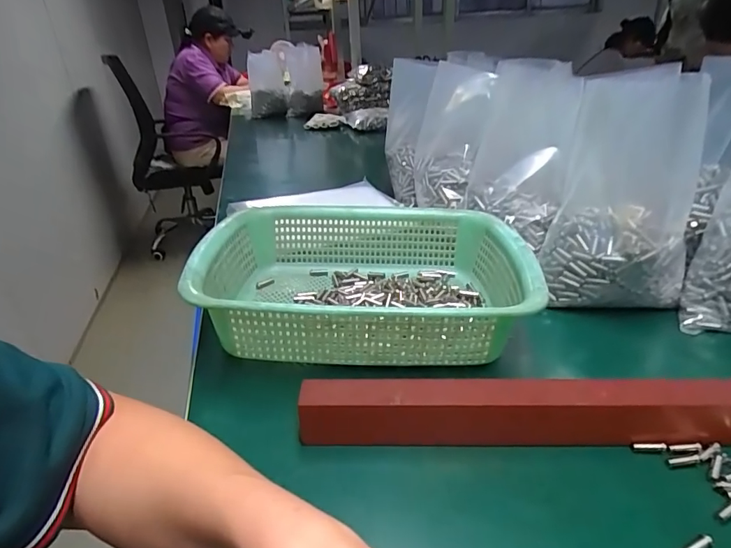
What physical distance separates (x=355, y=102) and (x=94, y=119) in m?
1.278

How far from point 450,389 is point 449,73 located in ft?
1.669

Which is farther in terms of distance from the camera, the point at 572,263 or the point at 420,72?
the point at 420,72

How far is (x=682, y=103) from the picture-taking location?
1.416 feet

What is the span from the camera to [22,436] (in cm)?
22.2

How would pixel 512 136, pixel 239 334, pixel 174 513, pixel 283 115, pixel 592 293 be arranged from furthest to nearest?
pixel 283 115
pixel 512 136
pixel 592 293
pixel 239 334
pixel 174 513

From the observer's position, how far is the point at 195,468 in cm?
22.5

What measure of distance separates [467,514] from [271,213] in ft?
1.207

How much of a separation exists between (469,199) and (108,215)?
6.786 ft

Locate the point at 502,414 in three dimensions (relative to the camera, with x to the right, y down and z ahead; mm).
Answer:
(91, 93, 304)

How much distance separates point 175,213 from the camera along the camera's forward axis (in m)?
2.396

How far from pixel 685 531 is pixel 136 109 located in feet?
7.591

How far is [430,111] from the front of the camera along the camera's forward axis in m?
0.713

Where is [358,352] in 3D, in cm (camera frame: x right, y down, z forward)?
(-0.6, 6.4, 37.3)

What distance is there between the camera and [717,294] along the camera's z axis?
43.0 cm

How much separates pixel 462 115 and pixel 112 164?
1992 millimetres

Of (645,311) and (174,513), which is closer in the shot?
(174,513)

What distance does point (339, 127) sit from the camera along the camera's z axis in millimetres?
1419

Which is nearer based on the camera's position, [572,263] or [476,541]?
[476,541]

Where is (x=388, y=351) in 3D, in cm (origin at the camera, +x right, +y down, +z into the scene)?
(1.9, 6.3, 37.4)

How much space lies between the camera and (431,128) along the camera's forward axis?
0.716 m

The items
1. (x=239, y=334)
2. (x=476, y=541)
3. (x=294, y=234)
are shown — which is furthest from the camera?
(x=294, y=234)

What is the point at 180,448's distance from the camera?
243 mm
